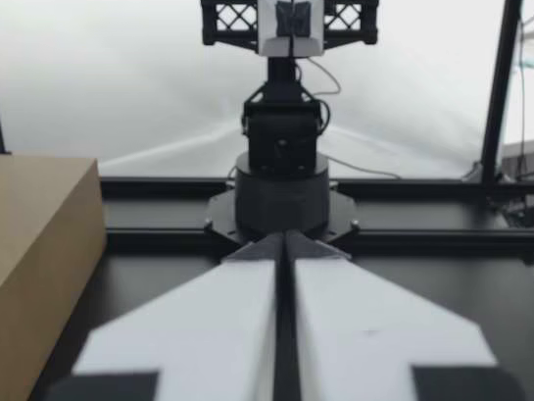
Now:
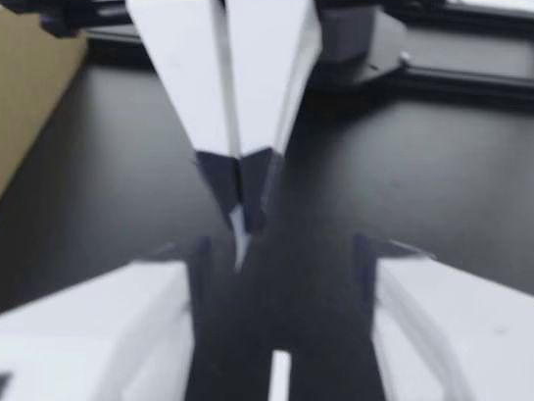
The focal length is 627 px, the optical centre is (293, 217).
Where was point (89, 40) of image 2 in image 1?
[107, 235]
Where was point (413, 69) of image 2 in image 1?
[363, 231]
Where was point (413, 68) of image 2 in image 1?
[363, 230]
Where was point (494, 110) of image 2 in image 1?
[431, 256]
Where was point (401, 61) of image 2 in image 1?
[353, 226]
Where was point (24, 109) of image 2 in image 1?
[62, 289]
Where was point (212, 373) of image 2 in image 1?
out of view
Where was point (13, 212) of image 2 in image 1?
[57, 368]
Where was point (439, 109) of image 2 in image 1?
[387, 259]
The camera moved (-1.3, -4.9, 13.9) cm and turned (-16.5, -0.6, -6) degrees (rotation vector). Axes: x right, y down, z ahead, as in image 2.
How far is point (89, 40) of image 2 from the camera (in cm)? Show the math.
In image 1: (107, 235)
Lens distortion: small
Without the rotation = (107, 235) rotated by (16.5, 0.6, 6) degrees = (116, 31)
Disparity in x = 116 − 89 = 27 px
Pixels from centre = 116 − 293 = -177 px
Depth = (focal length × move right − pixels from centre × move ahead) / disparity = (627 × (-1.3) − (-177) × 13.9) / 27 = (-815.1 − (-2460.3)) / 27 = 1645.2 / 27 = 60.9 cm
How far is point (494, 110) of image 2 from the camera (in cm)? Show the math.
In image 1: (431, 256)
Lens distortion: small
Without the rotation = (431, 256) rotated by (16.5, 0.6, 6) degrees = (446, 88)
Disparity in x = 446 − 494 = -48 px
Pixels from centre = 446 − 293 = 153 px
Depth = (focal length × move right − pixels from centre × move ahead) / disparity = (627 × (-1.3) − 153 × 13.9) / (-48) = (-815.1 − 2126.7) / (-48) = -2941.8 / (-48) = 61.3 cm
